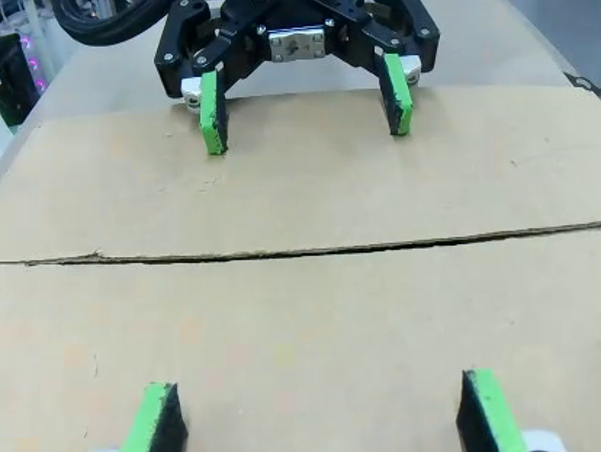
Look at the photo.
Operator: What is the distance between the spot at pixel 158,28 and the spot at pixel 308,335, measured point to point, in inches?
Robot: 23.4 inches
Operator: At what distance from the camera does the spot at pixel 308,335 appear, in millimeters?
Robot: 175 millimeters
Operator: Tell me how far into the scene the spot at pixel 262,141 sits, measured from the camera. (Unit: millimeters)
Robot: 261 millimeters
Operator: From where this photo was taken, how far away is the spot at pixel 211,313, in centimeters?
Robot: 18.4 centimeters
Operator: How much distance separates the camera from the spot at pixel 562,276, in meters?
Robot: 0.187 meters
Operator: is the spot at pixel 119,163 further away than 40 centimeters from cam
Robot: No
